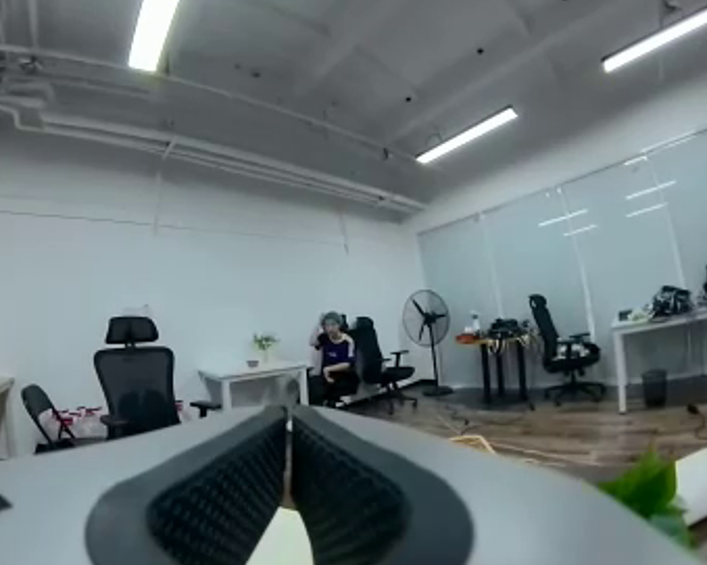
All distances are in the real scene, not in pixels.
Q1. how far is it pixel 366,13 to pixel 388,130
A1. The distance is about 184 cm.

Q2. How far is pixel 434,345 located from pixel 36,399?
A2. About 422 cm apart.

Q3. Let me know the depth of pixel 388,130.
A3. Its depth is about 396 cm.

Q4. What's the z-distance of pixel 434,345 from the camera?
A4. Its depth is about 431 cm.

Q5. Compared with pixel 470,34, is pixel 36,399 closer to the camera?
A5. Yes

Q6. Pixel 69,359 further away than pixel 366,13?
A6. No

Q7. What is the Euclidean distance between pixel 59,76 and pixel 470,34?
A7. I'd say 386 cm.

